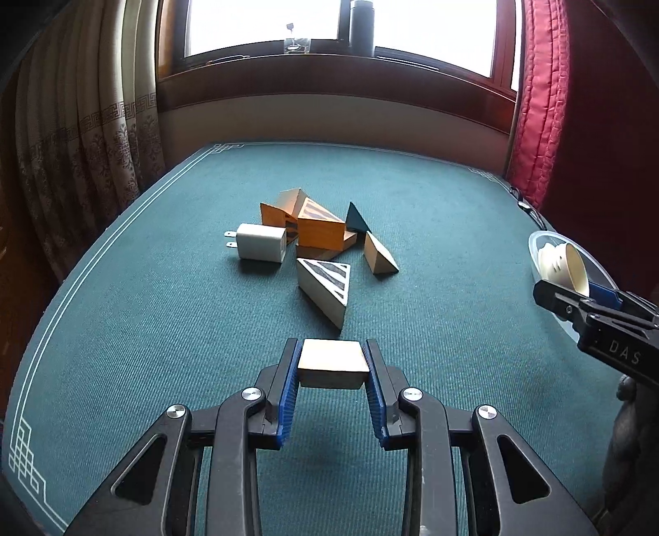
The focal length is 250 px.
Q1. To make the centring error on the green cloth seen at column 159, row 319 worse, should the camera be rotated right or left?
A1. right

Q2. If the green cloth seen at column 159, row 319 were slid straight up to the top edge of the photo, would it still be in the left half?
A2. yes

